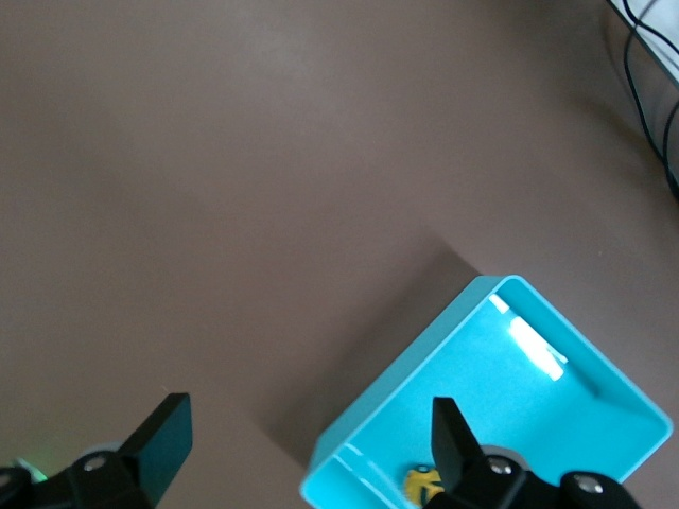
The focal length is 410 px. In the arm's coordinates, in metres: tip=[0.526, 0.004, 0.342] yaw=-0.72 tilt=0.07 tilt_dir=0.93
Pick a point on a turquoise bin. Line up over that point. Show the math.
Turquoise bin: pixel (594, 371)
Going straight down, the gripper lands at: (332, 290)
Offset right in the picture ≈ 0.297 m
Offset up in the picture ≈ -0.090 m
Picture right, in the arm's axes = (cos(yaw), sin(yaw)) = (cos(-0.72), sin(-0.72)) = (0.752, -0.659)
Picture up, in the arm's axes = (-sin(yaw), cos(yaw)) = (0.659, 0.752)
Move = offset right × picture right + offset up × picture up = 0.297 × (0.752, -0.659) + (-0.090) × (0.659, 0.752) = (0.164, -0.263) m
Goal = tip + move = (0.526, 0.004) + (0.164, -0.263) = (0.690, -0.259) m
Distance to move = √(0.164² + (-0.263)²) = 0.310 m
Lined up before moving (within 0.02 m)? 0.310 ≥ 0.02, so no
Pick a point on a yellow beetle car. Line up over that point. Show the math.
Yellow beetle car: pixel (423, 485)
Going straight down, the gripper lands at: (332, 290)
Offset right in the picture ≈ 0.109 m
Offset up in the picture ≈ -0.238 m
Picture right, in the arm's axes = (cos(yaw), sin(yaw)) = (cos(-0.72), sin(-0.72)) = (0.752, -0.659)
Picture up, in the arm's axes = (-sin(yaw), cos(yaw)) = (0.659, 0.752)
Move = offset right × picture right + offset up × picture up = 0.109 × (0.752, -0.659) + (-0.238) × (0.659, 0.752) = (-0.075, -0.251) m
Goal = tip + move = (0.526, 0.004) + (-0.075, -0.251) = (0.451, -0.247) m
Distance to move = √((-0.075)² + (-0.251)²) = 0.262 m
Lined up before moving (within 0.02 m)? 0.262 ≥ 0.02, so no
